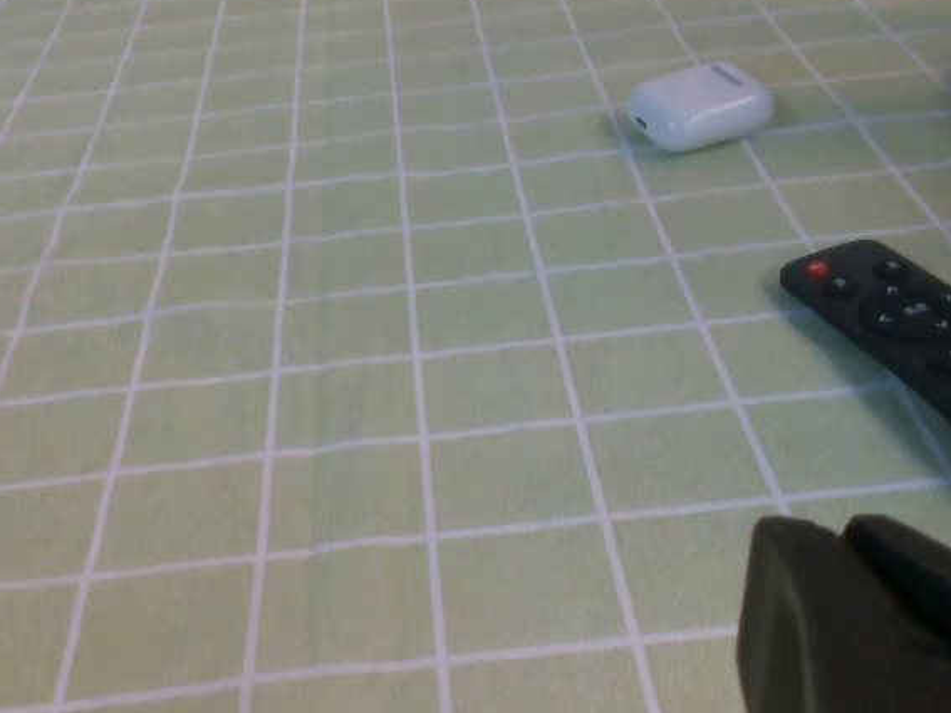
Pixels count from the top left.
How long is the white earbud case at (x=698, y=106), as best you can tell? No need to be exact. Around 6 cm
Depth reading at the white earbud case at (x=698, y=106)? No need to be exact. Around 42 cm
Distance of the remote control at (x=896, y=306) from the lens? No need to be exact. Around 32 cm
